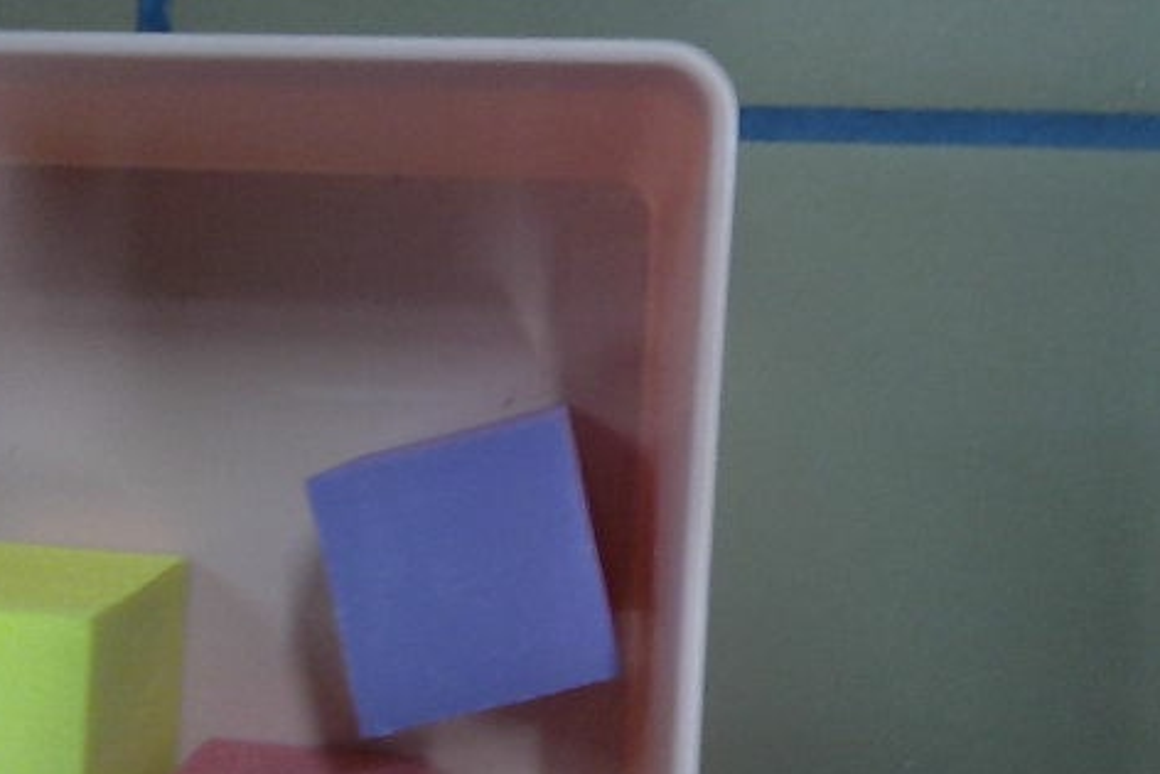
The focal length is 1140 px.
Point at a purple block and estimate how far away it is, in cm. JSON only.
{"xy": [465, 578], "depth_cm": 25.9}
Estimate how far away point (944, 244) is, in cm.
31.5
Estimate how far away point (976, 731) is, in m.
0.315
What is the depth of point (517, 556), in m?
0.259
